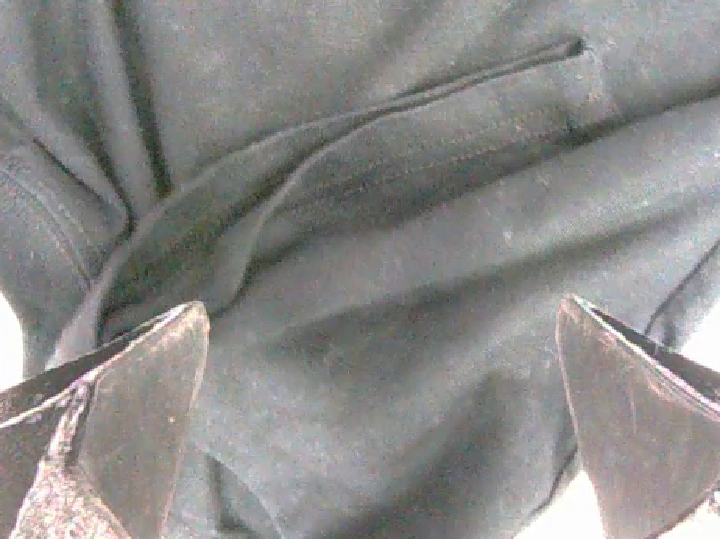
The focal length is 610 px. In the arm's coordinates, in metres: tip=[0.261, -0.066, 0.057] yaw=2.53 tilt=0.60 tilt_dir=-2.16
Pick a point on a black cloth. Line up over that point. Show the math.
Black cloth: at (374, 111)
Where the gripper would land: (381, 279)
Gap right in the picture ≈ -0.002 m
Gap up in the picture ≈ 0.046 m
Picture right, in the arm's axes = (cos(yaw), sin(yaw)) = (cos(2.53), sin(2.53)) = (-0.819, 0.574)
Picture up, in the arm's axes = (-sin(yaw), cos(yaw)) = (-0.574, -0.819)
Move = gap right × picture right + gap up × picture up = -0.002 × (-0.819, 0.574) + 0.046 × (-0.574, -0.819) = (-0.025, -0.039) m
Goal = tip + move = (0.261, -0.066) + (-0.025, -0.039) = (0.236, -0.105) m
Distance to move = √((-0.025)² + (-0.039)²) = 0.046 m
Lined up to begin with (within 0.02 m)? 0.046 ≥ 0.02, so no
